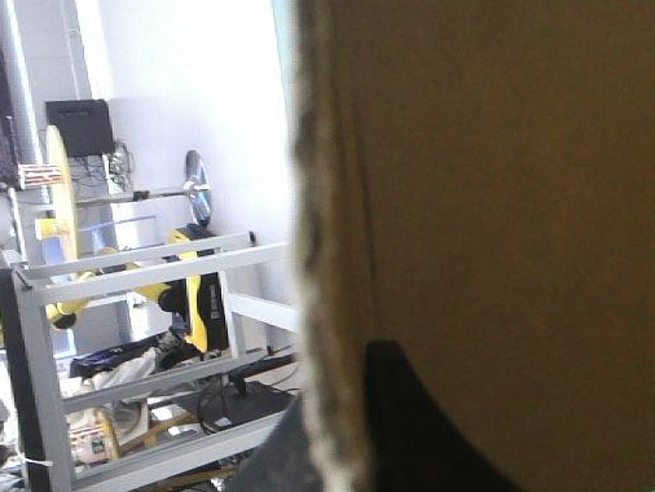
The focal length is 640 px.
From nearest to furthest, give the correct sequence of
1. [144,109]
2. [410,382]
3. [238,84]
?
1. [410,382]
2. [238,84]
3. [144,109]

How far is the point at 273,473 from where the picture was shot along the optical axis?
0.252 feet

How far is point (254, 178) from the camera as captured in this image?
9.161ft

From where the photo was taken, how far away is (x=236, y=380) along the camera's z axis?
262.2cm

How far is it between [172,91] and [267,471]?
3.658m

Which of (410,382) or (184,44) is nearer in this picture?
(410,382)

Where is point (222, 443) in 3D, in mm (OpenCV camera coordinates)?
(-331, 623, 2071)

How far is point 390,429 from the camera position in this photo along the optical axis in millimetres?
86

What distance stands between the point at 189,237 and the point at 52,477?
73.50 inches

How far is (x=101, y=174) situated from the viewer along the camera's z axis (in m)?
4.745

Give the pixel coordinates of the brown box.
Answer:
[540, 202]

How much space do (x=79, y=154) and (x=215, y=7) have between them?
2302 mm

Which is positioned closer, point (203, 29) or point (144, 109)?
point (203, 29)

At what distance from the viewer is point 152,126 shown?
396.9 centimetres

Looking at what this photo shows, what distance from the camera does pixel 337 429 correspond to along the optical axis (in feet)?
0.287

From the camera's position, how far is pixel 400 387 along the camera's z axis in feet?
0.318

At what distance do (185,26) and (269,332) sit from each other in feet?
5.154

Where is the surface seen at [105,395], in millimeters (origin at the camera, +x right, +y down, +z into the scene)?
(-976, 659, 2915)
